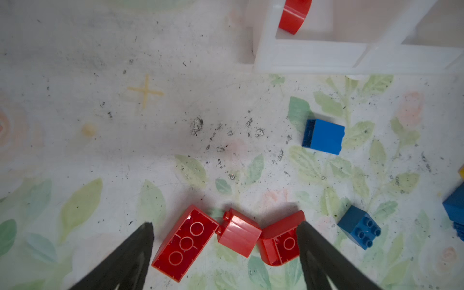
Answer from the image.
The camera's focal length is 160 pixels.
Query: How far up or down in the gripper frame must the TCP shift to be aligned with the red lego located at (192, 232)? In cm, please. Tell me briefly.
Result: Go 5.5 cm down.
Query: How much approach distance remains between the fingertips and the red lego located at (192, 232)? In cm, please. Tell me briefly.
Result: 4.0 cm ahead.
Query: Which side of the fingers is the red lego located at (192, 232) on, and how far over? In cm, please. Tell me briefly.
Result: Close to 3.3 cm to the left.
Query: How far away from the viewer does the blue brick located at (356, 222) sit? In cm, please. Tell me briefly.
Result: That's 19.0 cm.
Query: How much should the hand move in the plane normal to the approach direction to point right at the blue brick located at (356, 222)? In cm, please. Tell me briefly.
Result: Move 15.2 cm to the right and 7.8 cm down.
